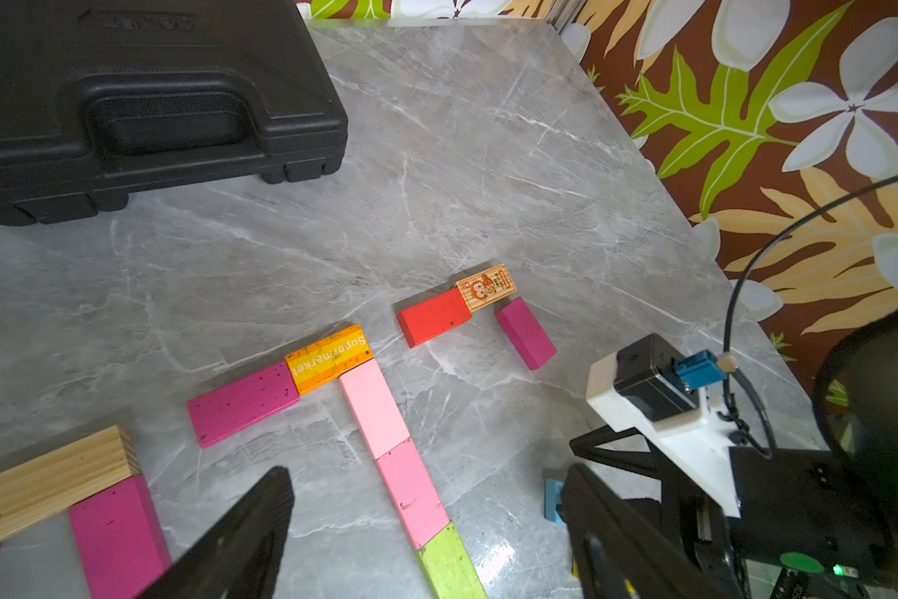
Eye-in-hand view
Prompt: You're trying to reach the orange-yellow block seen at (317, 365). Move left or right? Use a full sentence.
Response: With the gripper as reference, the orange-yellow block seen at (317, 365) sits to the left.

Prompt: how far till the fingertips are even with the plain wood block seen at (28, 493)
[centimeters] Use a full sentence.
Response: Looking down the gripper's axis, the fingertips are behind the plain wood block seen at (28, 493) by 5 cm.

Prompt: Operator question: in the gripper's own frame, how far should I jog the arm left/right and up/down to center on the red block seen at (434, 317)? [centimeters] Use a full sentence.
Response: To center the red block seen at (434, 317) on the tool axis, the gripper moves 1 cm right and 6 cm down.

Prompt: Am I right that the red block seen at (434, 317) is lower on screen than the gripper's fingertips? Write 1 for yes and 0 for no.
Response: 0.

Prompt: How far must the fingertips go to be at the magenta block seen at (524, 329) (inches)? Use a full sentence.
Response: The straight-line distance between the gripper tips and the magenta block seen at (524, 329) is 9 in.

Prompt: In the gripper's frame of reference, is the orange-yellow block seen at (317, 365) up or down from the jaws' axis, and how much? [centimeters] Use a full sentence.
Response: In the end effector's frame, the vertical correction needed to align with the orange-yellow block seen at (317, 365) is 6 cm down.

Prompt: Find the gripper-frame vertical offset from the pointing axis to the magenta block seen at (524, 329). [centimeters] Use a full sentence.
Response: The up/down move of the end effector in its own frame that lines it up with the magenta block seen at (524, 329) is 8 cm down.

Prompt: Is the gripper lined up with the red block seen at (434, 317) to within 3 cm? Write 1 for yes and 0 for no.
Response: 0

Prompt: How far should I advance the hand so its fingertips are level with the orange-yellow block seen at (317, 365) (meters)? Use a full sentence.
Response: For the fingertips to be even with the orange-yellow block seen at (317, 365), the arm must advance 0.13 m.

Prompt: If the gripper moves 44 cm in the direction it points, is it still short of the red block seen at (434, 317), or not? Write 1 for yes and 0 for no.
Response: 0

